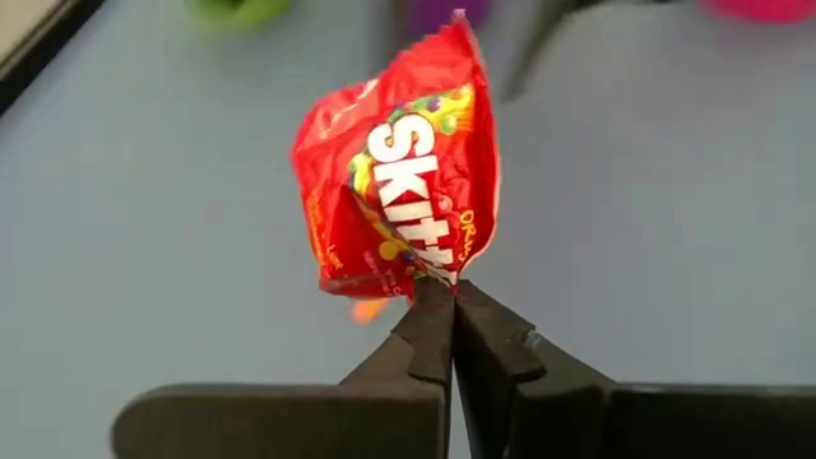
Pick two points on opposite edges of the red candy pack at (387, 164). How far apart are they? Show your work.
Actual size ≈ 5.2 cm
Opposite edges: (300, 183), (495, 141)
Size in the image = √((495 - 300)² + (183 - 141)²) = 199 px
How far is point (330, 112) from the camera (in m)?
0.11
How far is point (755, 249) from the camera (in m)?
0.26
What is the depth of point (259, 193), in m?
0.29
